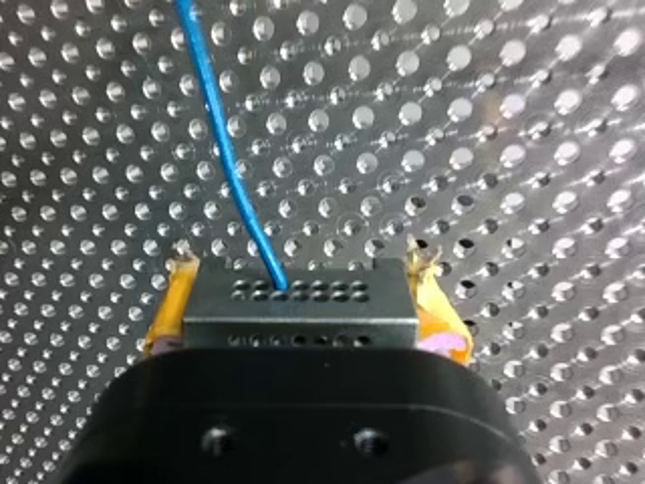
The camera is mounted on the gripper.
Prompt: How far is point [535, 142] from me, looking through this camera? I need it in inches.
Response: Looks like 9.8 inches.

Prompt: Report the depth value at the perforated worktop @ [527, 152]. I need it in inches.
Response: That's 9.8 inches.

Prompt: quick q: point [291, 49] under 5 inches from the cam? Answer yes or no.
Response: No.

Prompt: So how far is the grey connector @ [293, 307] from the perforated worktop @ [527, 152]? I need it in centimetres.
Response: I'd say 17.2 centimetres.

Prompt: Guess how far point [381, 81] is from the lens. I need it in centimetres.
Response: Approximately 25.7 centimetres.

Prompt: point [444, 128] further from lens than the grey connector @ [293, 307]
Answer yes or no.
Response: Yes.

